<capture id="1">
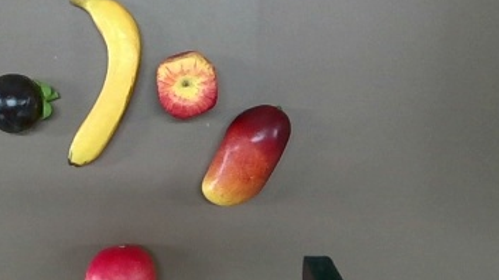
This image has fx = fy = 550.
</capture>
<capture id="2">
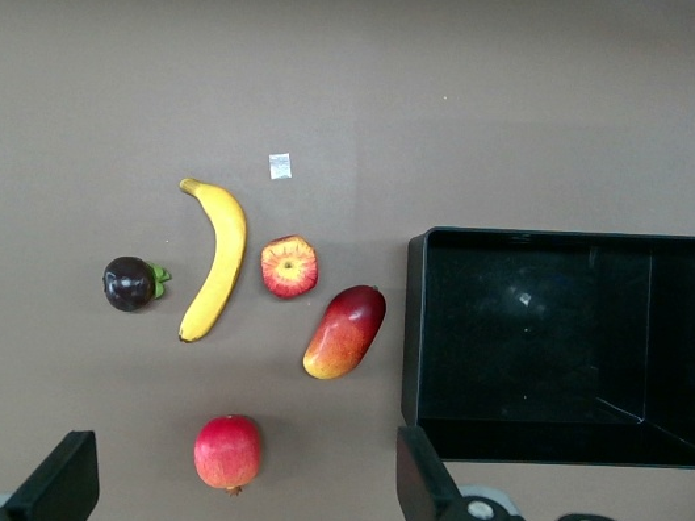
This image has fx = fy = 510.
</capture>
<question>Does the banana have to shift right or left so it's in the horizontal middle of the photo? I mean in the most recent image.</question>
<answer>right</answer>
